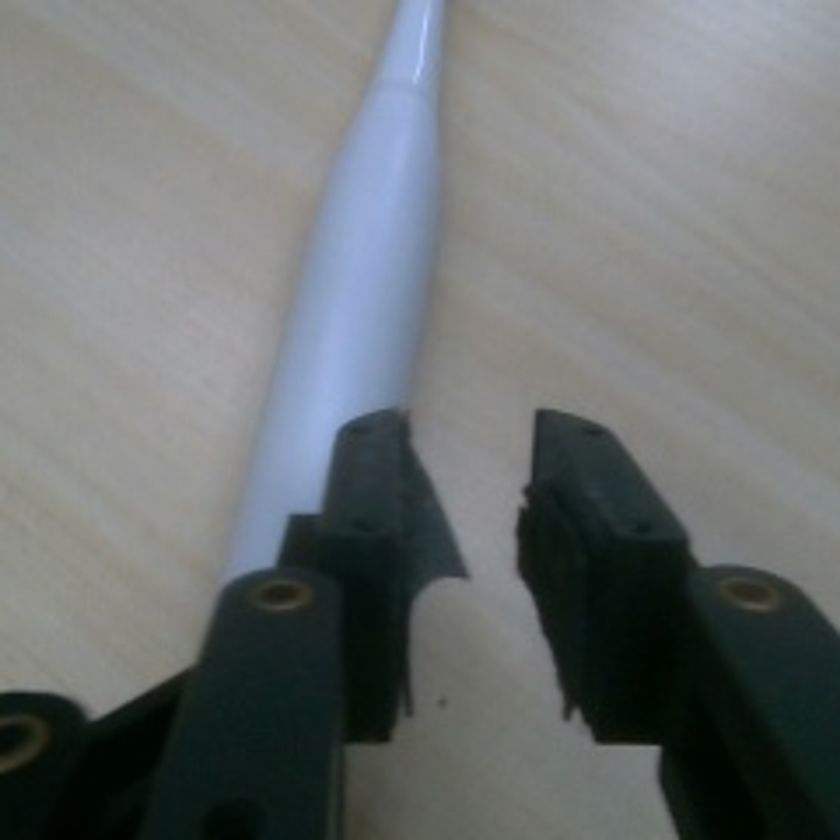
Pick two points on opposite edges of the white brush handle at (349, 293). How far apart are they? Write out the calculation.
Physical size ~ 2.6 cm
Edge pixels: (298, 280), (423, 313)
Size in pixels = sqrt((423 - 298)**2 + (313 - 280)**2) = 129 px
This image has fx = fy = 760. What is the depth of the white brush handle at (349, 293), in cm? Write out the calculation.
Distance from the camera = focal length * physical size / size in pixels = 760 * 2.6 / 129 = 15.3 cm
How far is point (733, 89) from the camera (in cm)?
19.4
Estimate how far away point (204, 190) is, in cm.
17.2
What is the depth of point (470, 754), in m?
0.134
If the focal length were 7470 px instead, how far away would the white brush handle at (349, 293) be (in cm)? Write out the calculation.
Distance from the camera = focal length * physical size / size in pixels = 7470 * 2.6 / 129 = 150.6 cm
